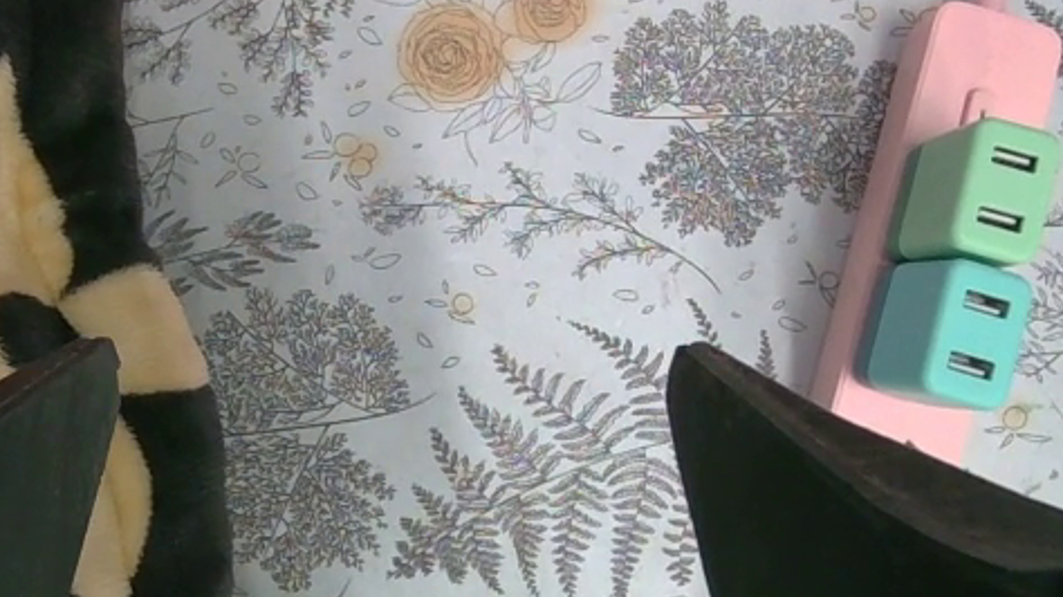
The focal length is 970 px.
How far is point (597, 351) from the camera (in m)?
0.346
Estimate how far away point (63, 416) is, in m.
0.126
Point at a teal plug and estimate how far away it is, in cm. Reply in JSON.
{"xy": [947, 322], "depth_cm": 26.9}
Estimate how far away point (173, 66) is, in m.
0.363
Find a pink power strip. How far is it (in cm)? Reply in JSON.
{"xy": [981, 57], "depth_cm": 32.3}
